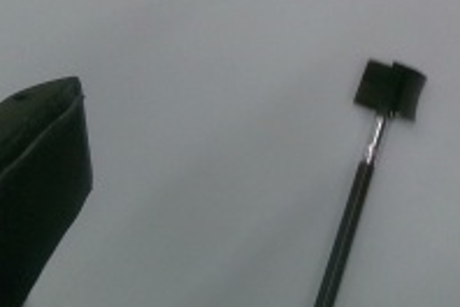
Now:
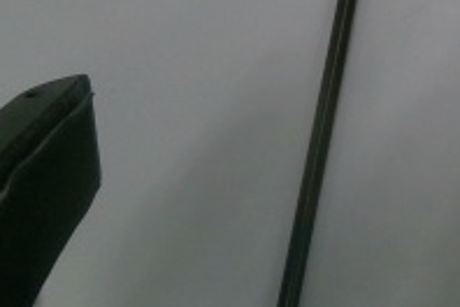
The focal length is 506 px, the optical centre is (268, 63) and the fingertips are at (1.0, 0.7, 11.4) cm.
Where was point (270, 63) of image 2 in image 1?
[289, 224]
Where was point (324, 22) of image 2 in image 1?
[340, 195]
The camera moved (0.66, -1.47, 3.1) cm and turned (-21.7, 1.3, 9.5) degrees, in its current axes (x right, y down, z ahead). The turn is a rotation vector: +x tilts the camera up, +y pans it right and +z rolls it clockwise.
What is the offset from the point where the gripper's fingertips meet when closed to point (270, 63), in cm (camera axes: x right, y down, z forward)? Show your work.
In image 1: (289, 224)
Lens distortion: small
Without the rotation = (289, 224) rotated by (21.7, -1.3, -9.5) degrees = (286, 24)
Shift in y = 24 - 63 = -39 px
Pixels from centre = 24 - 63 = -39 px
Depth = (focal length * move down - pixels from centre * move ahead) / shift = (506 * (-1.47) - (-39) * 3.1) / (-39) = (-743.82 - (-120.9)) / (-39) = -622.92 / (-39) = 16.0 cm
Right of the camera = (x - centre x) * depth / focal length = (270 - 268) * 16.0 / 506 = 0.1 cm
Down from the camera = (y - centre y) * depth / focal length = (63 - 63) * 16.0 / 506 = 0.0 cm
Offset = (right, down, depth) - fingertips = (0.1, 0.0, 16.0) - (1.0, 0.7, 11.4) = (-0.9, -0.7, 4.6) cm
Between the fingers? no
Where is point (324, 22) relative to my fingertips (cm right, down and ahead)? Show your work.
In image 1: (340, 195)
Lens distortion: small
Without the rotation = (340, 195) rotated by (21.7, -1.3, -9.5) degrees = (331, -11)
Shift in y = -11 - 22 = -33 px
Pixels from centre = -11 - 63 = -74 px
Depth = (focal length * move down - pixels from centre * move ahead) / shift = (506 * (-1.47) - (-74) * 3.1) / (-33) = (-743.82 - (-229.4)) / (-33) = -514.42 / (-33) = 15.6 cm
Right of the camera = (x - centre x) * depth / focal length = (324 - 268) * 15.6 / 506 = 1.7 cm
Down from the camera = (y - centre y) * depth / focal length = (22 - 63) * 15.6 / 506 = -1.3 cm
Offset = (right, down, depth) - fingertips = (1.7, -1.3, 15.6) - (1.0, 0.7, 11.4) = (0.7, -2.0, 4.2) cm
Between the fingers? no
